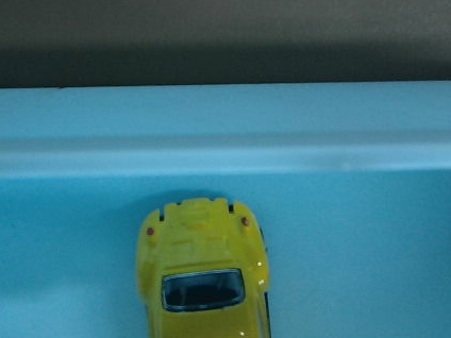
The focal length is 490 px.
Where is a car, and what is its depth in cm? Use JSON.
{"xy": [202, 270], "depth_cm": 15.2}
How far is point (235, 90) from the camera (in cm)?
16.3
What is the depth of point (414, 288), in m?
0.198
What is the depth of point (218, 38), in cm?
17.6
